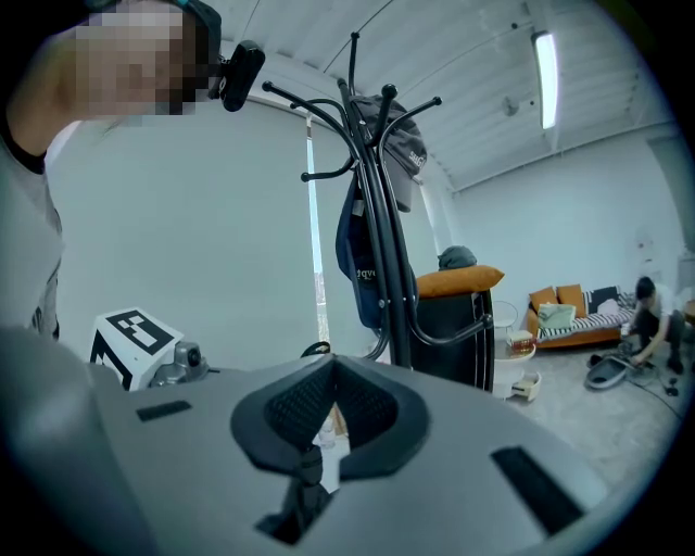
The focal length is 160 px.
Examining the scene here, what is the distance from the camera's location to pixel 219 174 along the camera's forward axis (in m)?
0.598

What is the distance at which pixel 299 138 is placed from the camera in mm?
893

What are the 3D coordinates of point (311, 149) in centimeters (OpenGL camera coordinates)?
(-22.3, 85.8, -93.9)

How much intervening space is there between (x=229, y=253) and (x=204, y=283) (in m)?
0.161

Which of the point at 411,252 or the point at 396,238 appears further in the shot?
the point at 411,252

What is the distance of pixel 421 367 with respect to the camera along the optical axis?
76.0 centimetres

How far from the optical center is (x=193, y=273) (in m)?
0.511

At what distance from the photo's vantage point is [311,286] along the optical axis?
0.810 metres

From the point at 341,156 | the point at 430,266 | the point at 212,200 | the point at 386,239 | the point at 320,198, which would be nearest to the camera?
the point at 386,239

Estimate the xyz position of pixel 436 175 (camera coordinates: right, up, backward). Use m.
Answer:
(1.335, 1.466, -1.987)

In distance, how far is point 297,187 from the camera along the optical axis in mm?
839

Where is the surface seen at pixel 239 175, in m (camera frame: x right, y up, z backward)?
(-0.517, 0.498, -0.656)

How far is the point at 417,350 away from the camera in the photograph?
786mm

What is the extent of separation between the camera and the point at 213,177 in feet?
1.901

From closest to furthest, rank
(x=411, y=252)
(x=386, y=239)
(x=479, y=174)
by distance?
(x=386, y=239)
(x=411, y=252)
(x=479, y=174)

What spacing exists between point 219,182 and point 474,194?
10.446 feet

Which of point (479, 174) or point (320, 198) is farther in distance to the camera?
point (479, 174)

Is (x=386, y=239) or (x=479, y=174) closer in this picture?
(x=386, y=239)

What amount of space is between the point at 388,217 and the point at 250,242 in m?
0.649

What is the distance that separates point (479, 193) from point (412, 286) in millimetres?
3026

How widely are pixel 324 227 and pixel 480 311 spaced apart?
3.361 feet

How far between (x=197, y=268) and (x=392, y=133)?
0.769m

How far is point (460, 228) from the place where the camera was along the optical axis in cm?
224.8
